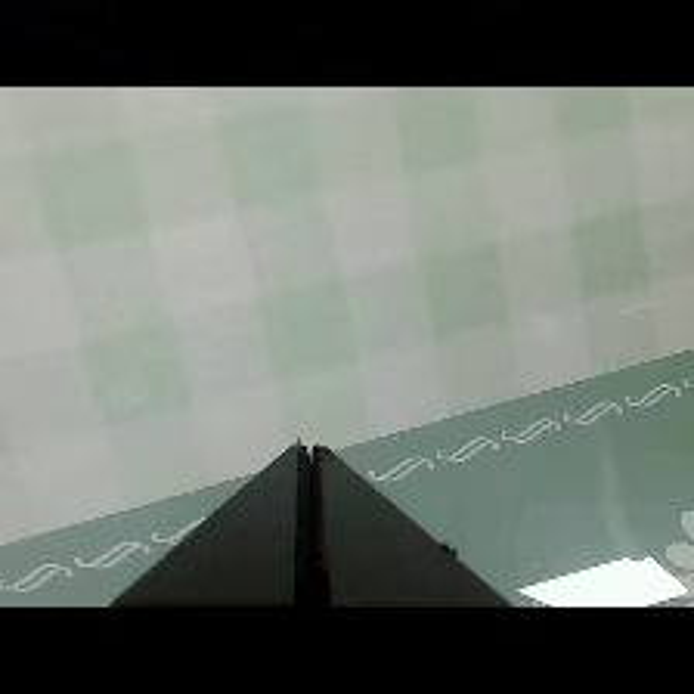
how far is the surface at (75, 128) from the surface at (60, 298) in real life
Measure in millimetres. Return JSON. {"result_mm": 72}
How far does the camera sit from the surface at (537, 456)? Measure in millimetres. Return JSON. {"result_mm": 379}
Based on this photo, what's the distance between the surface at (286, 193) and the surface at (150, 140)? Measure in millimetres. Return JSON. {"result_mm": 63}
So how far is the surface at (357, 447) from the surface at (193, 233)? Measure in millimetres. Return JSON. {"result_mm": 126}
What's the z-distance of the surface at (357, 447) from the camera? Measure in millimetres. Return JSON. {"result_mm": 358}
So how far away from us is the surface at (75, 128) in this picture? Measure in millimetres. Return JSON. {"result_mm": 311}
